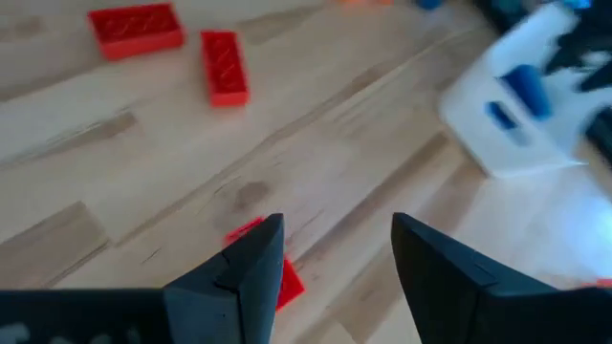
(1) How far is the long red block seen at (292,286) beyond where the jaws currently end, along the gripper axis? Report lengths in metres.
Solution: 0.088m
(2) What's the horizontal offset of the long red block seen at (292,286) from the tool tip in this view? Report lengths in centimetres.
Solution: left 2.5cm
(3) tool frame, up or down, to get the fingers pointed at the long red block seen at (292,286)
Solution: down
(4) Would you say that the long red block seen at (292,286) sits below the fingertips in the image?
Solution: yes
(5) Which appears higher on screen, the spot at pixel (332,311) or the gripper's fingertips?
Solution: the gripper's fingertips
